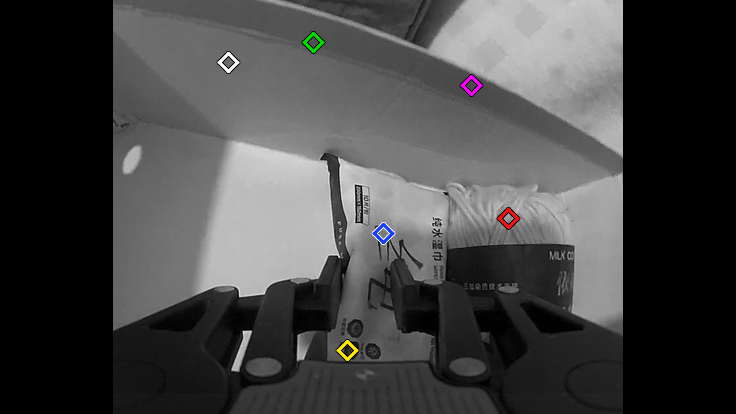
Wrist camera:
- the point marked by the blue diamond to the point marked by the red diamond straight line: 6.4 cm.
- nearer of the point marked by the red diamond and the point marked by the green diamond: The point marked by the green diamond.
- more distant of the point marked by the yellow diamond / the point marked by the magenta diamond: The point marked by the yellow diamond.
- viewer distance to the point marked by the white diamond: 10.9 cm.
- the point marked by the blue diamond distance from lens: 17.9 cm.
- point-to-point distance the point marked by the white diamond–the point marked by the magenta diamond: 8.7 cm.
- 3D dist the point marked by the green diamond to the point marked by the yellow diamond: 12.8 cm.
